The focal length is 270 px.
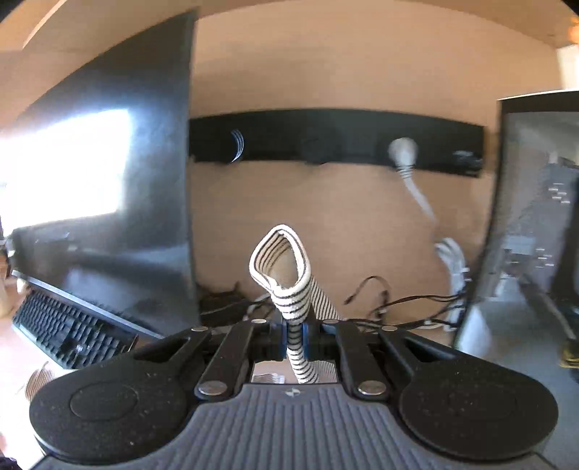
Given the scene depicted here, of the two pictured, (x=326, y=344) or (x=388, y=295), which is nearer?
(x=326, y=344)

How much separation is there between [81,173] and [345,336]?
1.214 ft

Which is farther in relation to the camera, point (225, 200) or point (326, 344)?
point (225, 200)

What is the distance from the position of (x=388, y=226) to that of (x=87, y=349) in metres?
0.561

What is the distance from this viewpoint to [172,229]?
0.257 metres

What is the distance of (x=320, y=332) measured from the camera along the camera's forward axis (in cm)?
9.6

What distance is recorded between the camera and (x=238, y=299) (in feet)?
1.574

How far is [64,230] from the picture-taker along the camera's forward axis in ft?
1.028

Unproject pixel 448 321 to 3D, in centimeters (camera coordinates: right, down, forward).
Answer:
(29.8, 14.8, 43.2)

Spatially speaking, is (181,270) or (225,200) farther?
(225,200)

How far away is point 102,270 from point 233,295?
25.1 centimetres

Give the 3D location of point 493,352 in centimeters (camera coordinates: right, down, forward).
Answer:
(26.1, 14.1, 25.3)

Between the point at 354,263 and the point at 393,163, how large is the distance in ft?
0.582

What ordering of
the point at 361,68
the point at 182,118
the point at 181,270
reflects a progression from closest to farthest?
the point at 182,118 → the point at 181,270 → the point at 361,68

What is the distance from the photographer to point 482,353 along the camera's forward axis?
283 millimetres

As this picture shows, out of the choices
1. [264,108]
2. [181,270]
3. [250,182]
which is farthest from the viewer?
[250,182]

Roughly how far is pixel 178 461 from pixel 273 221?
0.424 metres

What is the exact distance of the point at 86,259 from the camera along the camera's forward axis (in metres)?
0.314

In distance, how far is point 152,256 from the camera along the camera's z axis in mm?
276

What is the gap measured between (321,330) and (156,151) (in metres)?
0.237

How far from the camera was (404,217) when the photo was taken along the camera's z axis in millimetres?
399

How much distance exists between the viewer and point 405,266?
0.427 m

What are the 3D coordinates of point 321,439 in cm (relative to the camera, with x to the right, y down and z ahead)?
(0.5, 3.7, 4.0)
